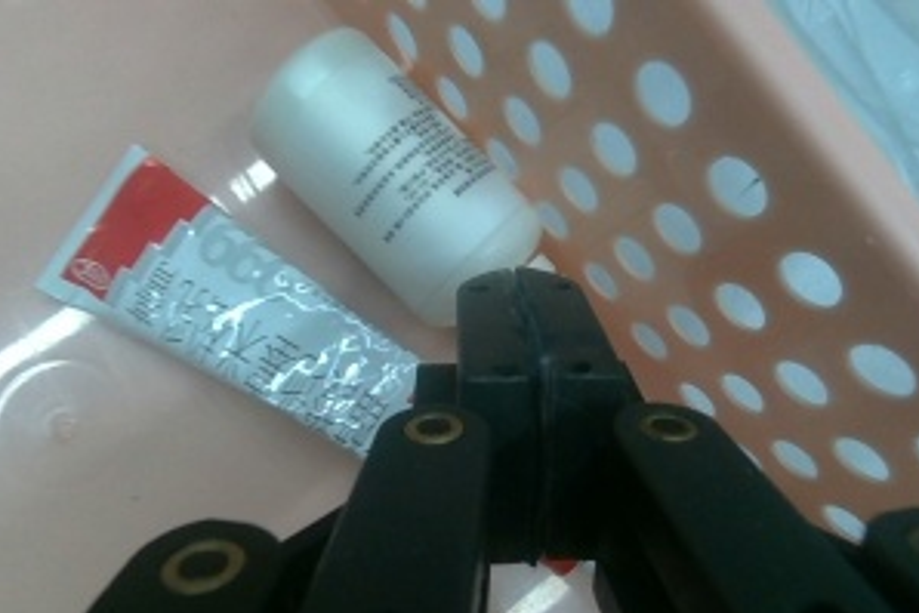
With the gripper opened to 5.8 centimetres, will the white bottle fit between the fingers?
yes

Whats the length of the white bottle
4.9 centimetres

Guess how far the white bottle is from the lens.
11.6 centimetres

